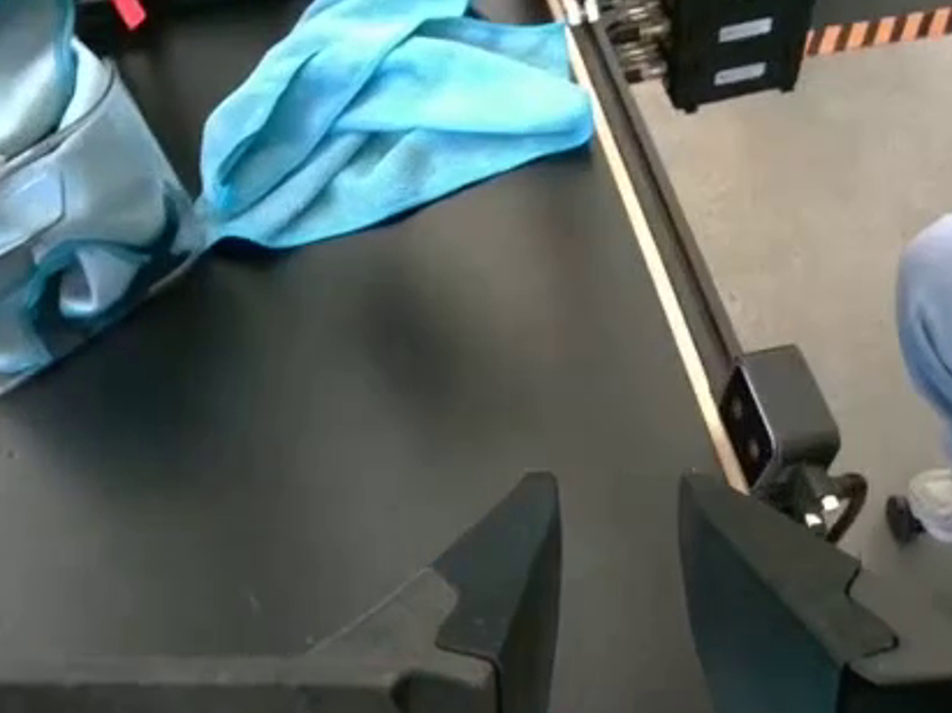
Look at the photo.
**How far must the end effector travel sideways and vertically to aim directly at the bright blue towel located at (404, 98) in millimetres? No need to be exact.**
left: 95 and up: 57

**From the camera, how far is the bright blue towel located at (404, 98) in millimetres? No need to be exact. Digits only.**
421

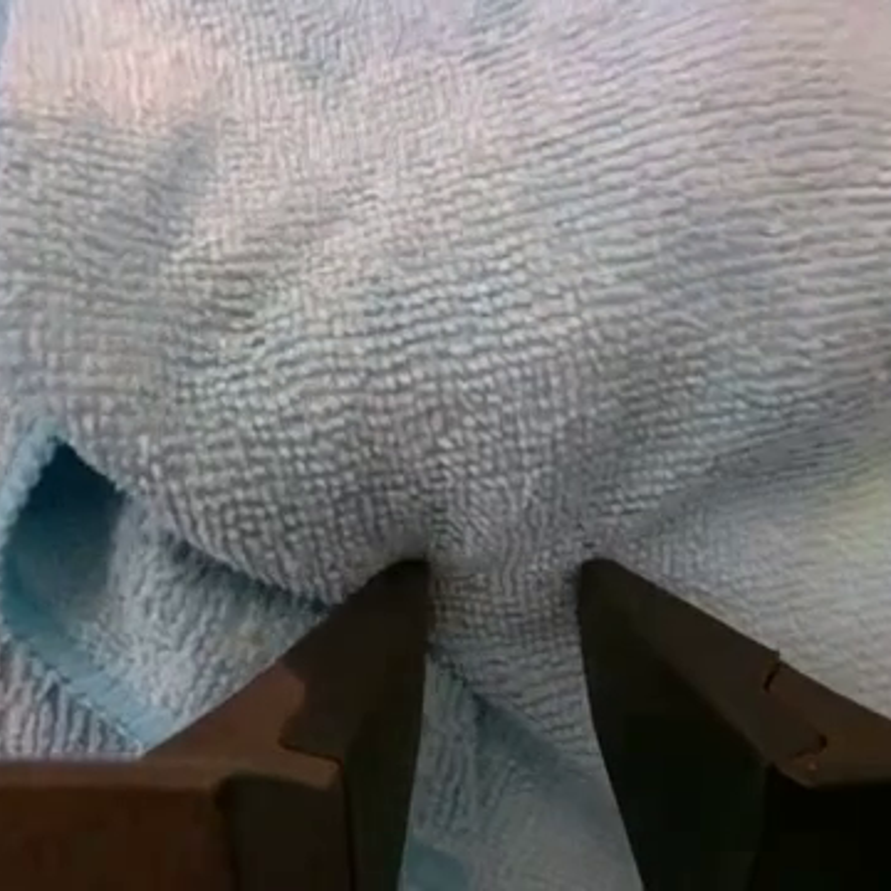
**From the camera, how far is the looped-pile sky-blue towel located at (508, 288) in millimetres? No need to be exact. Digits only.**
93

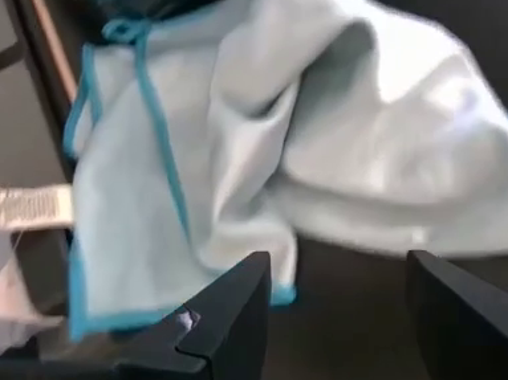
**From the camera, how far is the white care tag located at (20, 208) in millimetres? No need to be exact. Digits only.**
191

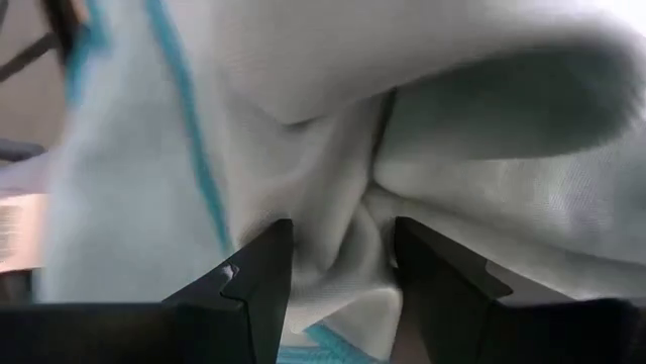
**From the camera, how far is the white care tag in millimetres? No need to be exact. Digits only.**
97

